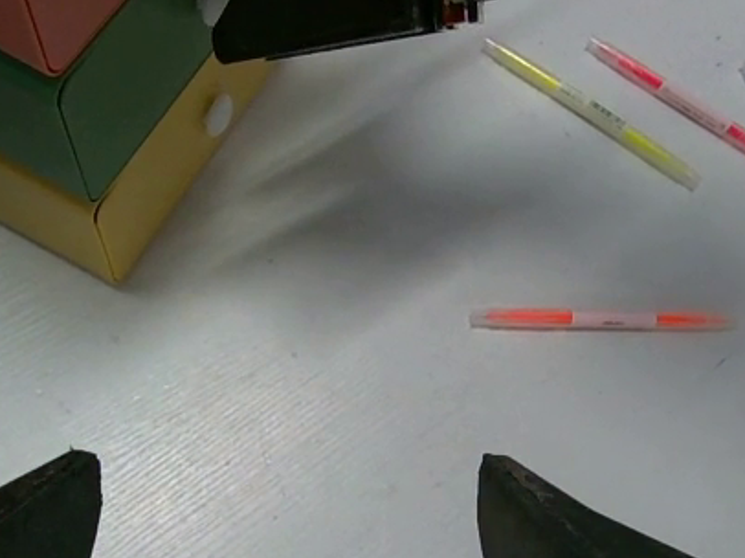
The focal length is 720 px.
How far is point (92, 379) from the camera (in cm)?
35.2
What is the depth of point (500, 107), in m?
0.431
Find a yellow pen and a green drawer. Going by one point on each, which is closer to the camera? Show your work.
Yellow pen: at (542, 79), depth: about 43.5 cm
Green drawer: at (74, 125), depth: about 24.8 cm
Depths: 24.8 < 43.5
Closer: green drawer
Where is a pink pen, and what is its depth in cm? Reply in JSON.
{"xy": [624, 65], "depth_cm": 44.7}
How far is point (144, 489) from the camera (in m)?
0.338
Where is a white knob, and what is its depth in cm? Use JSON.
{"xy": [208, 4], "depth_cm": 28.6}
